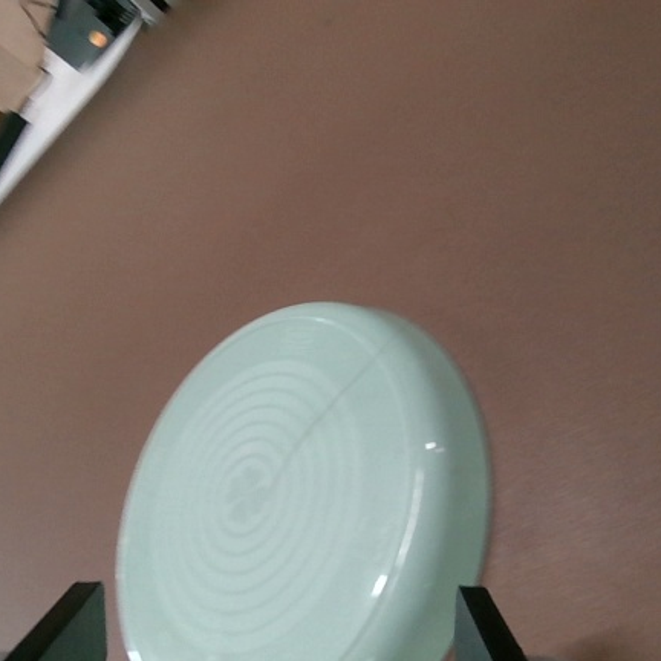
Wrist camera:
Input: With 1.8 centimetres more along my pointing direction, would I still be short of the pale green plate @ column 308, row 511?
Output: Yes.
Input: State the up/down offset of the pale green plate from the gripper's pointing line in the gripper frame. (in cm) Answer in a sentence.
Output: In the wrist view, the vertical jog that puts the tool tip in line with the pale green plate is 1.2 centimetres up.
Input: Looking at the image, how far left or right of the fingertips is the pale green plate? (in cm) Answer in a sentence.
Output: To line the gripper up with the pale green plate, it needs to move 0.7 centimetres to the right.
